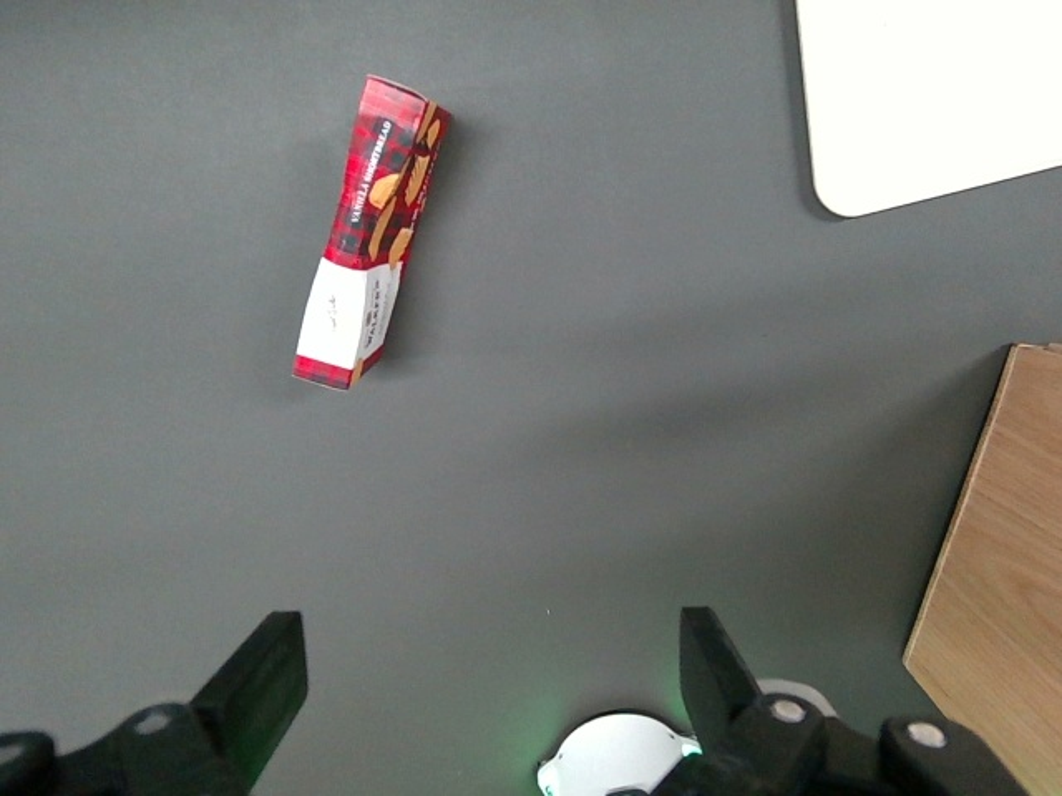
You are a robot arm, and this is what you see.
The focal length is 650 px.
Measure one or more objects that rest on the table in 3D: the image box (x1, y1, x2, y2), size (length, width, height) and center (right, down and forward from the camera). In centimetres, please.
red cookie box: [292, 76, 451, 390], [21.4, 5.5, 9.2], [-12.0, -12.0, 49.5] cm

